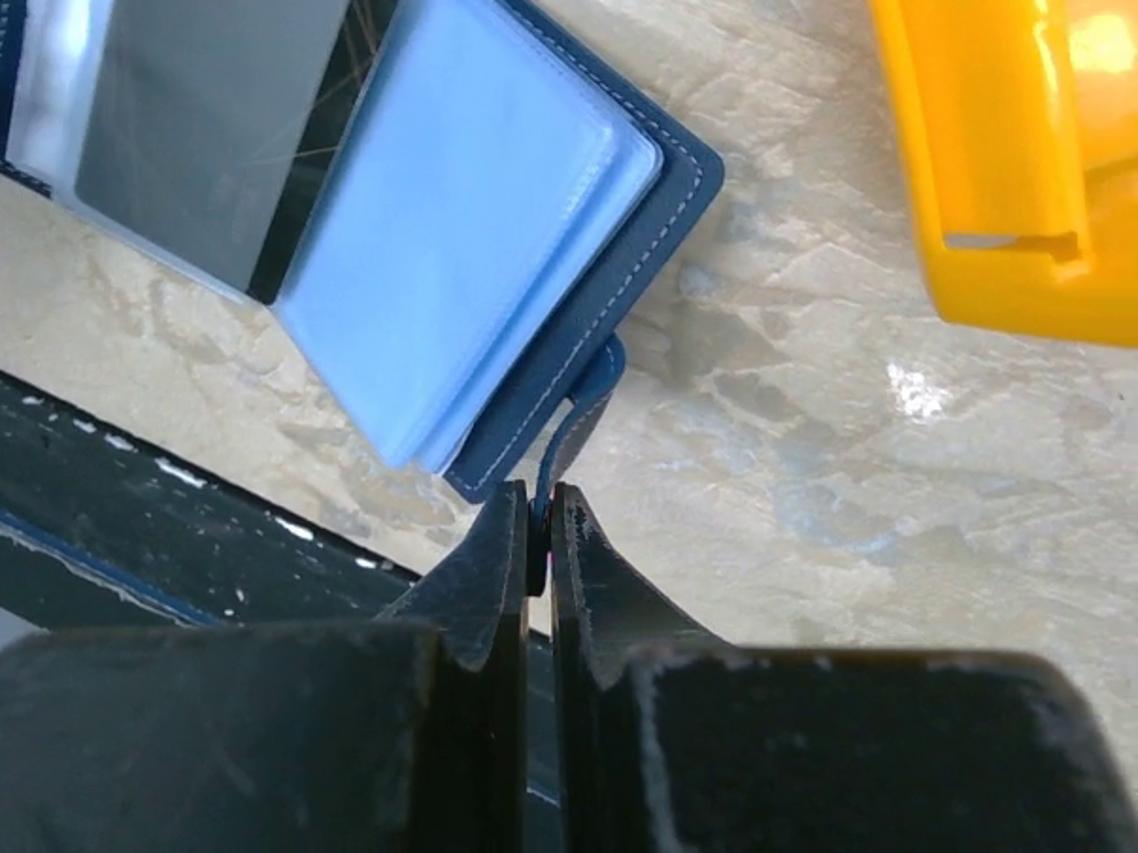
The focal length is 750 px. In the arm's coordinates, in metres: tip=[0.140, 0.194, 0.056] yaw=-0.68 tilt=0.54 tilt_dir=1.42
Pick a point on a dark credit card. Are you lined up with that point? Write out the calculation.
Dark credit card: at (242, 50)
Going straight down, the gripper lands at: (597, 407)
Error right in the picture ≈ -0.073 m
Error up in the picture ≈ 0.084 m
Picture right, in the arm's axes = (cos(yaw), sin(yaw)) = (cos(-0.68), sin(-0.68)) = (0.778, -0.629)
Picture up, in the arm's axes = (-sin(yaw), cos(yaw)) = (0.629, 0.778)
Move = error right * picture right + error up * picture up = -0.073 * (0.778, -0.629) + 0.084 * (0.629, 0.778) = (-0.004, 0.111) m
New position = tip + move = (0.140, 0.194) + (-0.004, 0.111) = (0.136, 0.305) m
Length of the move = sqrt((-0.004)^2 + 0.111^2) = 0.111 m
Lined up (within 0.02 m)? 0.111 >= 0.02, so no
